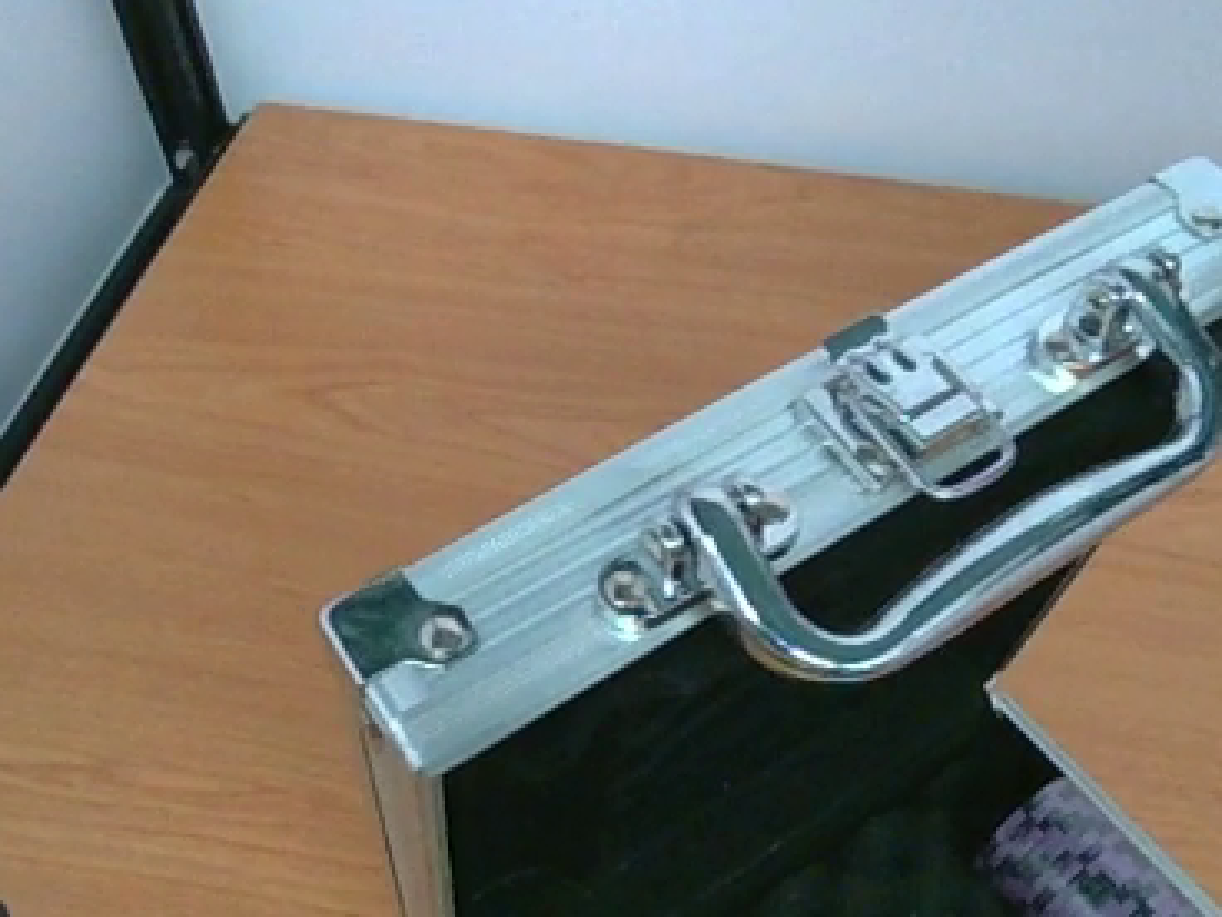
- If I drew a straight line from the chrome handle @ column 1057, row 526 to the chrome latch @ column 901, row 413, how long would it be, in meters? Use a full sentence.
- The distance from the chrome handle @ column 1057, row 526 to the chrome latch @ column 901, row 413 is 0.032m.
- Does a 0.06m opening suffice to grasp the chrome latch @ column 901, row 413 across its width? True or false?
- True.
